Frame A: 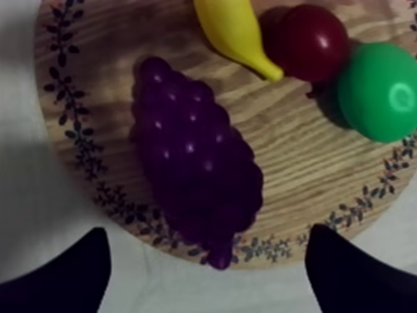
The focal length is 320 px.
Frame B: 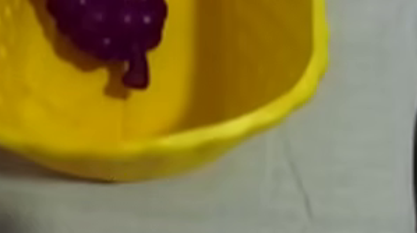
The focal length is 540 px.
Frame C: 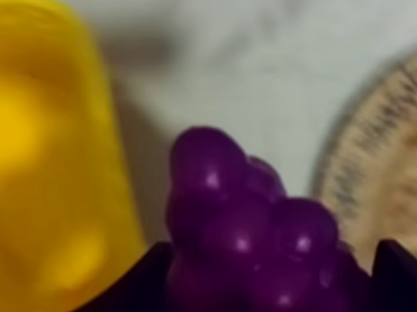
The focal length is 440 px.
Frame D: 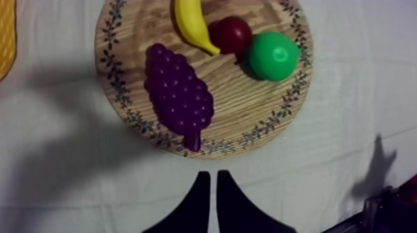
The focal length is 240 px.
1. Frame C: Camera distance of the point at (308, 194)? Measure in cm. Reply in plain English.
Along the camera's viewing axis, the point at (308, 194) is 33.3 centimetres out.
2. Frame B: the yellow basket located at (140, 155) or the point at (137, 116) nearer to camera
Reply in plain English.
Between the point at (137, 116) and the yellow basket located at (140, 155), the nearer to the camera turns out to be the yellow basket located at (140, 155).
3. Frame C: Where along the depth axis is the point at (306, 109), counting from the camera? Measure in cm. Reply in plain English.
The point at (306, 109) sits 33.3 centimetres from the camera.
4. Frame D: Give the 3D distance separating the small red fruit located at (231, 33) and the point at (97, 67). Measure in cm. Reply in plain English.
The small red fruit located at (231, 33) and the point at (97, 67) are 18.3 centimetres apart.
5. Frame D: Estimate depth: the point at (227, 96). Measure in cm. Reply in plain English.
Measured from the camera, the point at (227, 96) is 34.3 centimetres away.
